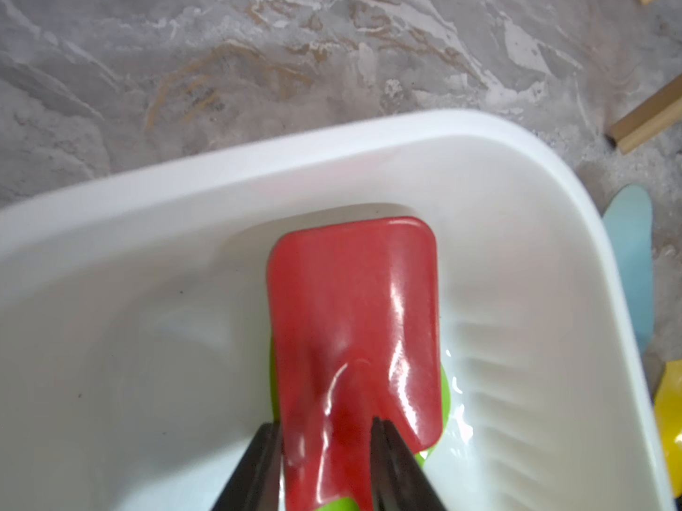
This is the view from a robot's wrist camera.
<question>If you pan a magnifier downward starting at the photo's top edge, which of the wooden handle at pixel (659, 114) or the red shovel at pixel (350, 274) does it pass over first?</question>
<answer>the wooden handle</answer>
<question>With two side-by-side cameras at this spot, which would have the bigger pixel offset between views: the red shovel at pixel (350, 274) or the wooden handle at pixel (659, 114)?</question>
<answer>the red shovel</answer>
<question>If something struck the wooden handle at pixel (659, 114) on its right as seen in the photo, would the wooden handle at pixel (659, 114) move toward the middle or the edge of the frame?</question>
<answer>the middle</answer>
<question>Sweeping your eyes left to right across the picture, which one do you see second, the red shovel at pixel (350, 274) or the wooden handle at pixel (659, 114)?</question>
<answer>the wooden handle</answer>
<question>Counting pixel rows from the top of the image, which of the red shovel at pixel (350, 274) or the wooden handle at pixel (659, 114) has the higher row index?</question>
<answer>the red shovel</answer>
